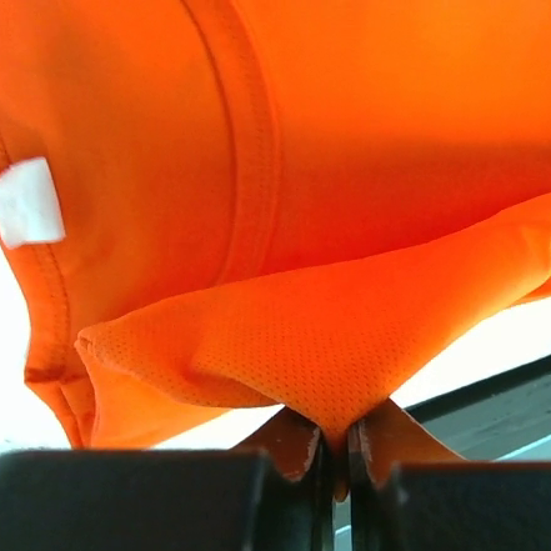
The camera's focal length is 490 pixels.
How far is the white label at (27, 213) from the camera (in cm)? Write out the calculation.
Physical size ≈ 2.3 cm
Endpoints: (17, 164), (34, 244)
Size in the image = √((34 - 17)² + (244 - 164)²) = 82 px
Depth = focal length × physical size / size in the image = 490 × 2.3 / 82 = 13.7 cm
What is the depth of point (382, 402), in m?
0.101
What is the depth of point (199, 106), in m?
0.150
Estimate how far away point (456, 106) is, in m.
0.193
